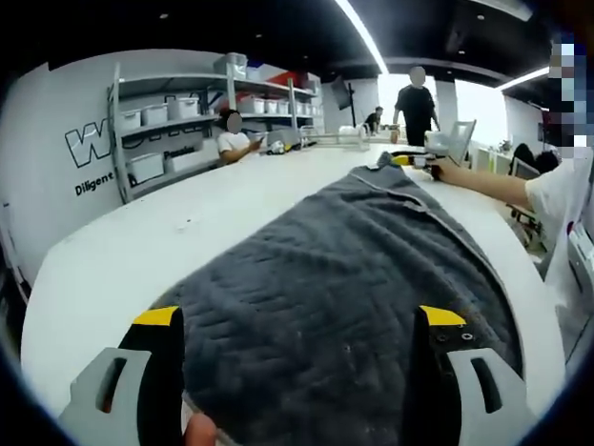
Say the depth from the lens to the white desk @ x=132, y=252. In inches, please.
It's 10.6 inches away.
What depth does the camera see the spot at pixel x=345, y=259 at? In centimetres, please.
Looks like 21.1 centimetres.
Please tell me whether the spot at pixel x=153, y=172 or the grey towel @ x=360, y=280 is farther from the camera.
I think the spot at pixel x=153, y=172.
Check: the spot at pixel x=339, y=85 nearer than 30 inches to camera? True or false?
False
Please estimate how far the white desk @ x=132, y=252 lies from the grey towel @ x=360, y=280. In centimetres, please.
36.8 centimetres or so.
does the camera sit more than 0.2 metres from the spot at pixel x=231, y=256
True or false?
True
